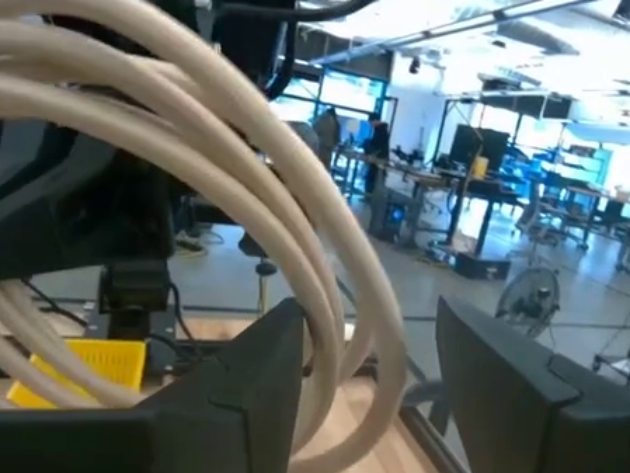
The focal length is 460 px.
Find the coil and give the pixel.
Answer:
(351, 312)

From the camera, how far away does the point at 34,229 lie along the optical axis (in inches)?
5.81

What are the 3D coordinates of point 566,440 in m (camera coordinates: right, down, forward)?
(0.033, 0.027, 0.058)

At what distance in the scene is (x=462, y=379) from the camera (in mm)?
90

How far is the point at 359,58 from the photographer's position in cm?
502.9

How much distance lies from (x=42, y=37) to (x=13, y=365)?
96 millimetres

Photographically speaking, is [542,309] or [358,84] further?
[358,84]

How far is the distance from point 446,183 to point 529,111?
4.117 feet

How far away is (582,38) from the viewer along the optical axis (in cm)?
455.1

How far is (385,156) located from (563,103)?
1965mm

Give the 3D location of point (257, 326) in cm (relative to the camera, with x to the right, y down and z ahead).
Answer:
(-1.1, 1.7, 8.5)

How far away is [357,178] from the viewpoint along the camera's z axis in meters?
5.088

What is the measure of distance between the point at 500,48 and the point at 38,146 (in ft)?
17.785

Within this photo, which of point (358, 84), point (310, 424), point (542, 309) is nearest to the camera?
point (310, 424)

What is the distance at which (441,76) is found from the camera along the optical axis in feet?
16.219

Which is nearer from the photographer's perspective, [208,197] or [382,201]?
[208,197]

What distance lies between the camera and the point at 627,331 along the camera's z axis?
356.2 cm

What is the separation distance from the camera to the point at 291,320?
0.088m
